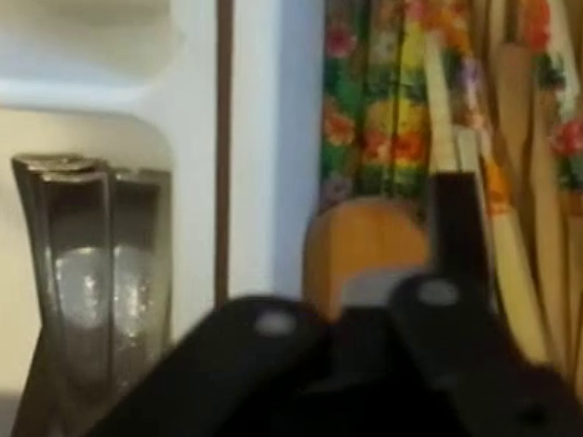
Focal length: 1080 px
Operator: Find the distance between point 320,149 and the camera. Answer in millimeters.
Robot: ~231 mm
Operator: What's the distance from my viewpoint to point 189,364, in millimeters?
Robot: ~114 mm
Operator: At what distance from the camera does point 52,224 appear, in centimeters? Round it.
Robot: ~25 cm
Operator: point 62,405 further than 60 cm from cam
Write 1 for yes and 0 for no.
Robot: 0
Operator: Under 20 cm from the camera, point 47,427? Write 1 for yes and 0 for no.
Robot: 0
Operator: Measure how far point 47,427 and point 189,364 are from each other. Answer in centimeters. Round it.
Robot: ~18 cm
